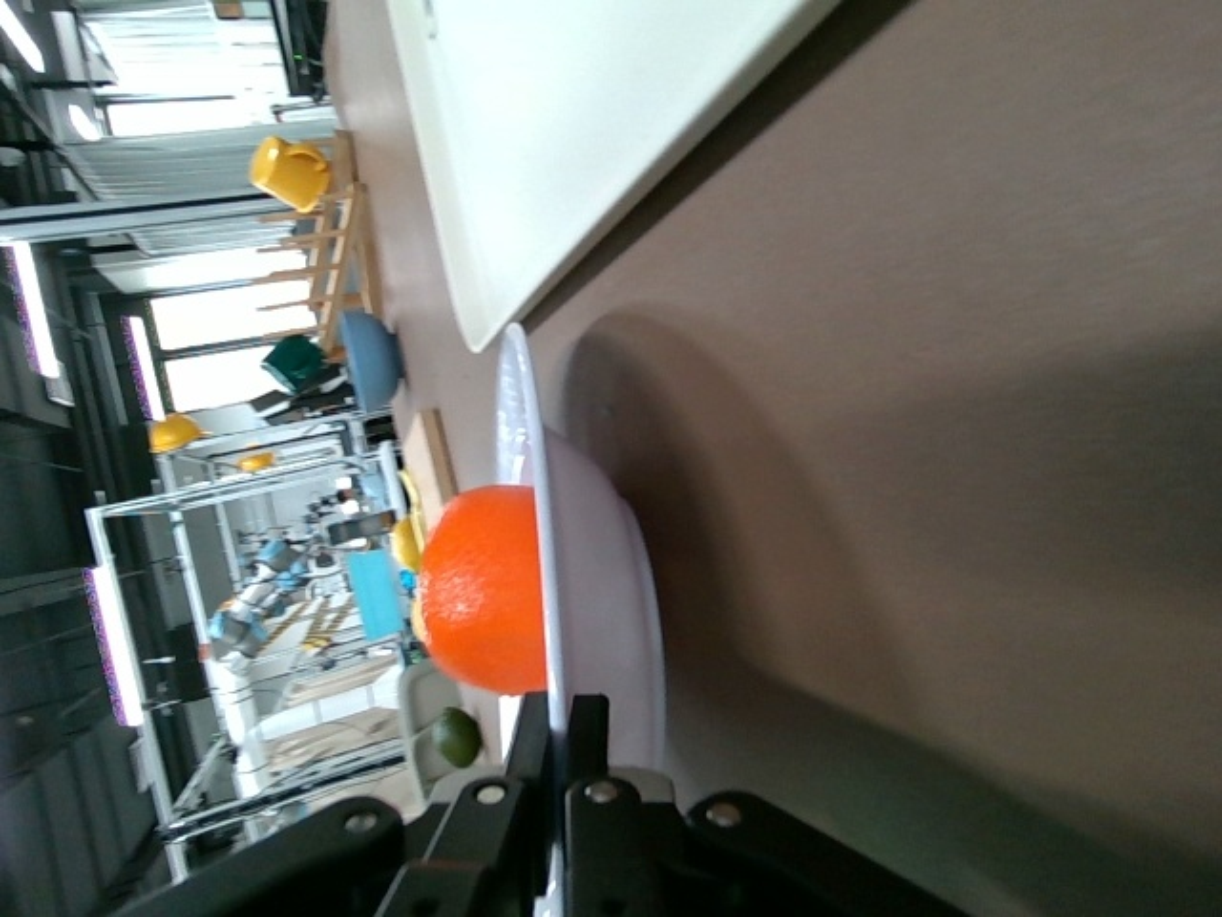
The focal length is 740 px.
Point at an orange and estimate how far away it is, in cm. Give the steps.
Position in the image: (478, 621)
Edge pixels: (471, 491), (481, 687)
Apparent span = sqrt((481 - 471)**2 + (687 - 491)**2) = 196 px
Actual span ~ 5.7 cm
Distance from the camera = focal length * actual span / apparent span = 740 * 5.7 / 196 = 21.5 cm
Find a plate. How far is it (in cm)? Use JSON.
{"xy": [600, 602], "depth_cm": 17.1}
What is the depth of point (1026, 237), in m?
0.095
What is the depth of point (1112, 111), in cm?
8.2
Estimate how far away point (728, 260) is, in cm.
16.3
